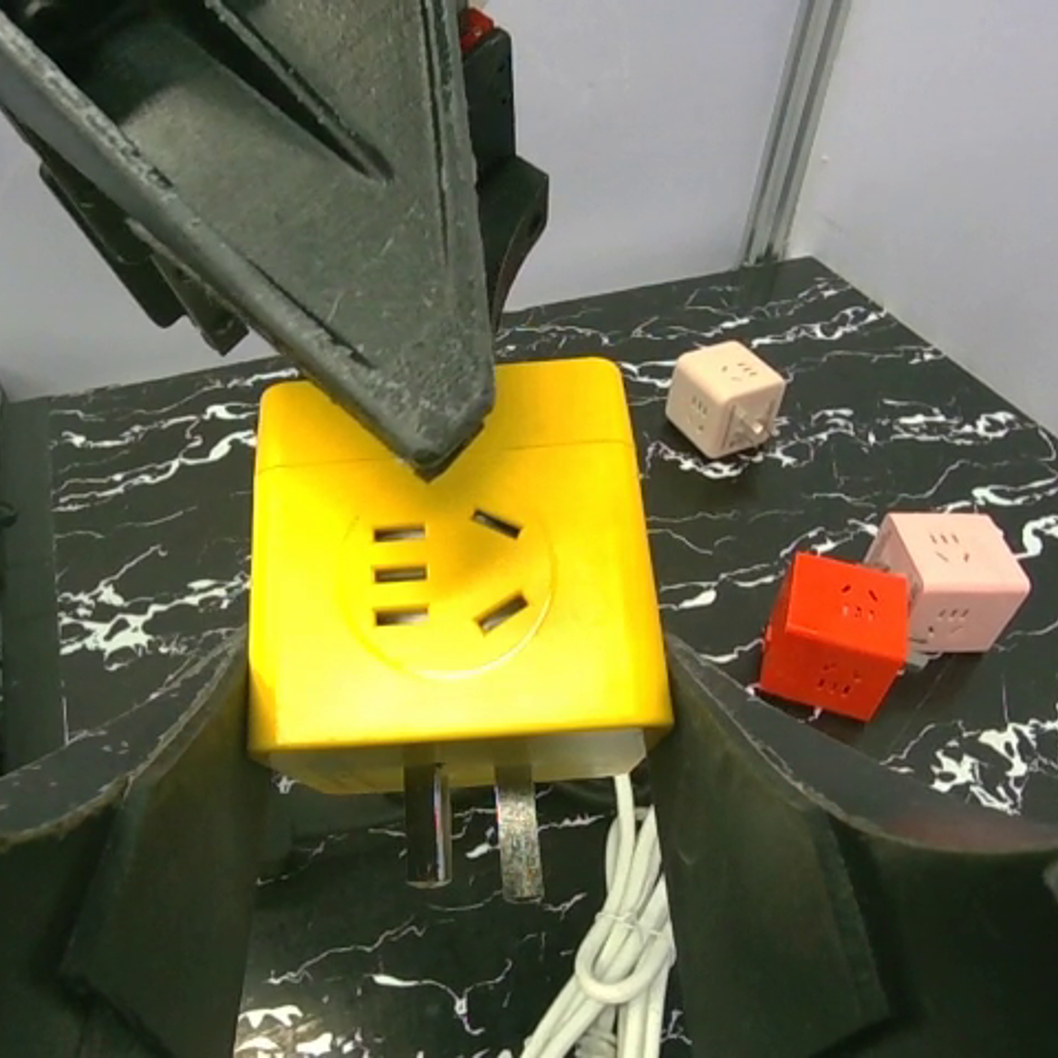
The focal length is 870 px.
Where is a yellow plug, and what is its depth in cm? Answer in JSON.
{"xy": [457, 627], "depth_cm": 11.9}
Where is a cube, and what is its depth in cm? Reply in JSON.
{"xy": [957, 563], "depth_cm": 46.3}
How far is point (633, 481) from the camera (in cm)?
12.8
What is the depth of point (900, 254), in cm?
73.7
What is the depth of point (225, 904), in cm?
10.9
